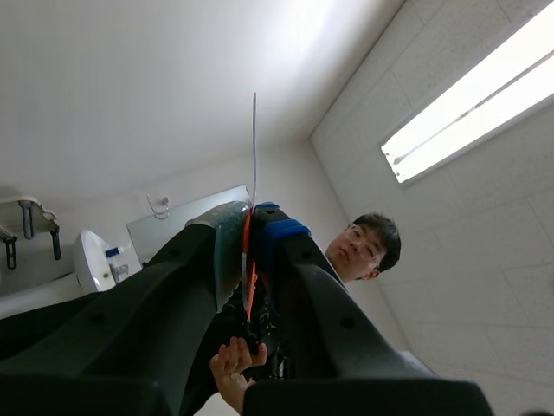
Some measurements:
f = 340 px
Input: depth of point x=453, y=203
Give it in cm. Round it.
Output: The depth is 172 cm.
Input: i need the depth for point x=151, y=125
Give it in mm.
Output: I'd estimate 1751 mm.
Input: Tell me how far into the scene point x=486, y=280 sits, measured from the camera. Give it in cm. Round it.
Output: I'd say 171 cm.
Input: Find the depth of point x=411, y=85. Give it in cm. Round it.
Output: 166 cm, roughly.
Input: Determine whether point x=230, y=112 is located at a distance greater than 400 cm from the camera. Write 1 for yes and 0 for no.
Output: 0
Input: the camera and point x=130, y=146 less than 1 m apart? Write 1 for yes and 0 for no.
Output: 0
